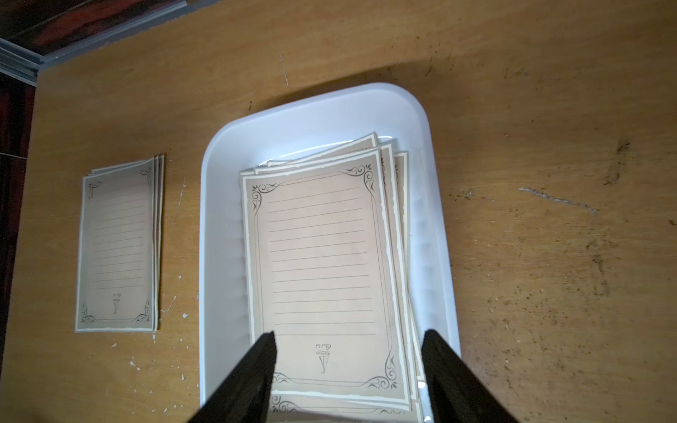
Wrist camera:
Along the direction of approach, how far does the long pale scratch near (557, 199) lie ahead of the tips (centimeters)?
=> 14.6
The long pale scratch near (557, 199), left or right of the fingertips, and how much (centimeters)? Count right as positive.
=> 20.4
